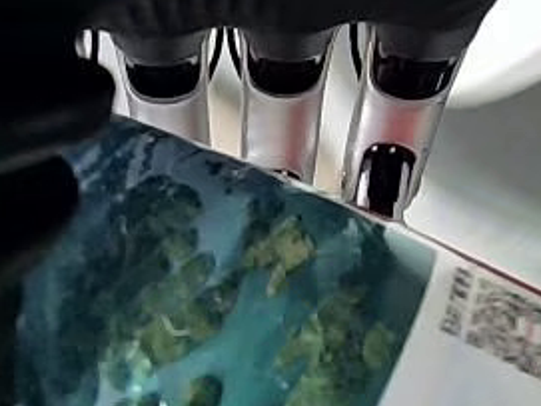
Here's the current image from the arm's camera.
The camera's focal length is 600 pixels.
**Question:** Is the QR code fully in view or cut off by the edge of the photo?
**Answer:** The QR code is partly cut off by the right edge of the photo.

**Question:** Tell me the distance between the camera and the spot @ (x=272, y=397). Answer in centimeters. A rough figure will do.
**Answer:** 7

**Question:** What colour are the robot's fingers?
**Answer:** Silver and black

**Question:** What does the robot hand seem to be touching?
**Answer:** A flat item with a printed picture

